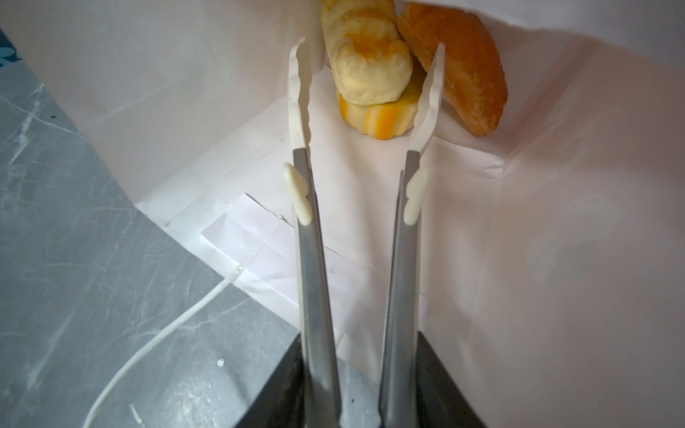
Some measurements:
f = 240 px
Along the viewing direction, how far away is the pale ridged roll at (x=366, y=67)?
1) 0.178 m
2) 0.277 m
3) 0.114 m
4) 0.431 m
1)

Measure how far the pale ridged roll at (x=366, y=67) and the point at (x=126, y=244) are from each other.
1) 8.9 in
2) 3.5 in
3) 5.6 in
1)

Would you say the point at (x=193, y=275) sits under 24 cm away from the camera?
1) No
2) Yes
2)

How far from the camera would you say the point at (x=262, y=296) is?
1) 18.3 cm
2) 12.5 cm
1)

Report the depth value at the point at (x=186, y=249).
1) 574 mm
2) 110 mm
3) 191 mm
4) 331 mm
3)

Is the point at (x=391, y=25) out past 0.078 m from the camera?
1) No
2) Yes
2)

